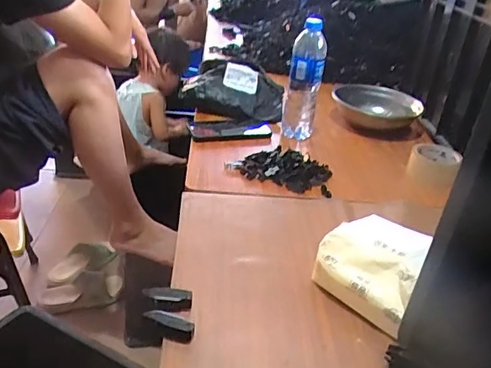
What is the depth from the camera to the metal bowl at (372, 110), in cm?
115.1
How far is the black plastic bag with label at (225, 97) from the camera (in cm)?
110.8
